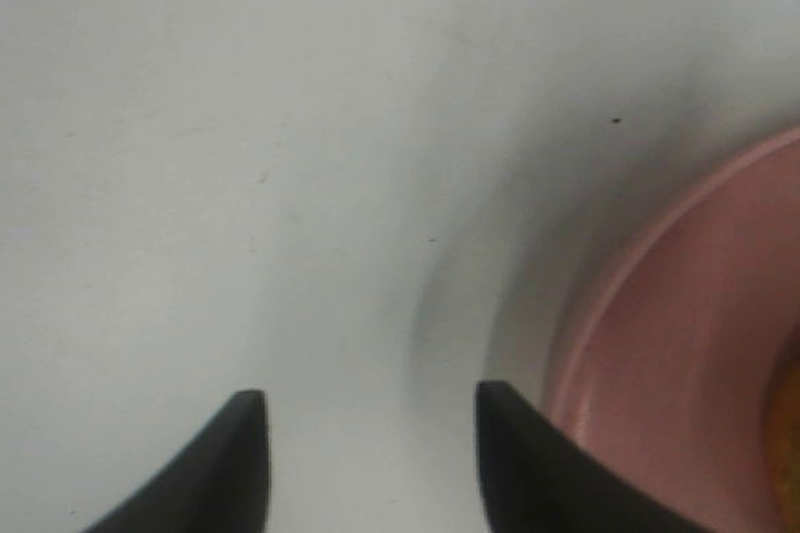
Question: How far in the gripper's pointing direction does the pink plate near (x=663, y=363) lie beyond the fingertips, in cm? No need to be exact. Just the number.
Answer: 8

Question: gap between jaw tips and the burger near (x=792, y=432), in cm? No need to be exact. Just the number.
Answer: 16

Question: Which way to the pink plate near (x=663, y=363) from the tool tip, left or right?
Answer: right

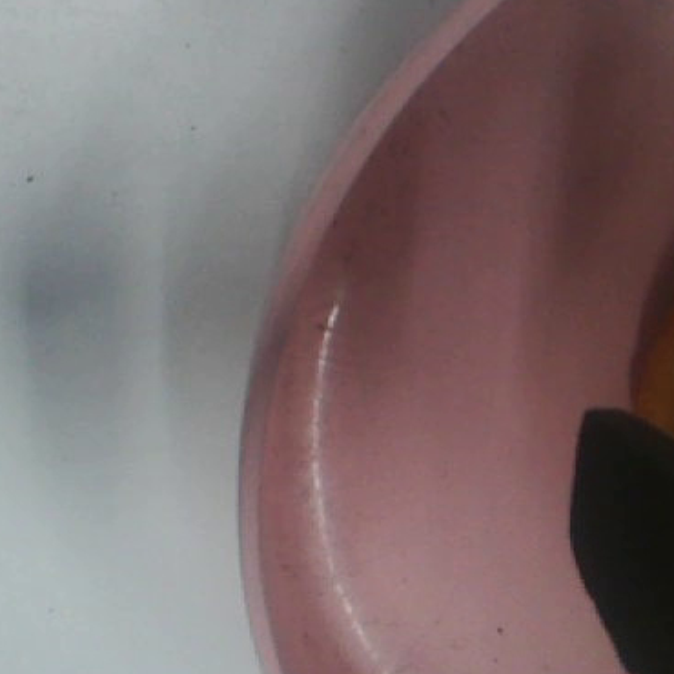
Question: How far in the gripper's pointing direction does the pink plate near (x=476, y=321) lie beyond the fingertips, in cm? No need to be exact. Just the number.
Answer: 5

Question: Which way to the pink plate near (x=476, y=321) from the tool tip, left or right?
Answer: right

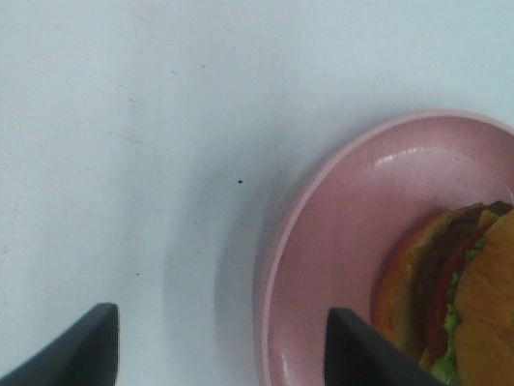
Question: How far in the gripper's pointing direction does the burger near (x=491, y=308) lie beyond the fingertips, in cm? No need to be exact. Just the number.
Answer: 6

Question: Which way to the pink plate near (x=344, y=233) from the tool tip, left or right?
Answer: right

